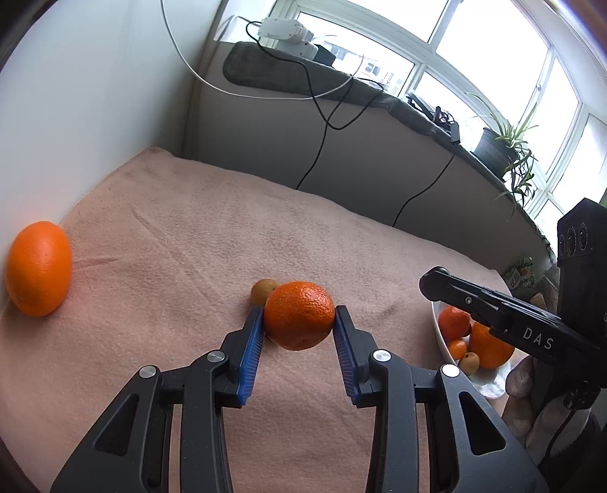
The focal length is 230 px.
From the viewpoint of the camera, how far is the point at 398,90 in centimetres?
93.1

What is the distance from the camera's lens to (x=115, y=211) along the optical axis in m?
0.18

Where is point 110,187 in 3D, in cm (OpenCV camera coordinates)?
(-21.7, -7.4, 19.6)

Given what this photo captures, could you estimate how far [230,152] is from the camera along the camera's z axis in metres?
0.42

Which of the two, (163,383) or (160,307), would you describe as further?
(160,307)

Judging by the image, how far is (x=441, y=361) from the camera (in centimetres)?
20.1

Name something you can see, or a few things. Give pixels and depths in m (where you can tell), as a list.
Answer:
- pink cloth [228,235]: 0.222 m
- large orange [38,273]
- brownish fruit [263,290]

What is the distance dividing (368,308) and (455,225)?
481 millimetres

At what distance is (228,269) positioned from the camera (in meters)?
0.20

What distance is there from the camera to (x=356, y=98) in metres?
0.34

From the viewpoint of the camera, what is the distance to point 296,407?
0.434ft

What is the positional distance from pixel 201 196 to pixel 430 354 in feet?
1.02

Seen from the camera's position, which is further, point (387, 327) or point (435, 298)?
point (387, 327)

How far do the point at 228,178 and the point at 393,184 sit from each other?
1.115 ft

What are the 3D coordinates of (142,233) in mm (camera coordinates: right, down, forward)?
(-146, -17, 182)

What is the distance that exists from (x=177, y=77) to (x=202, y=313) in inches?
14.25

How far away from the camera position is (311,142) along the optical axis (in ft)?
1.32
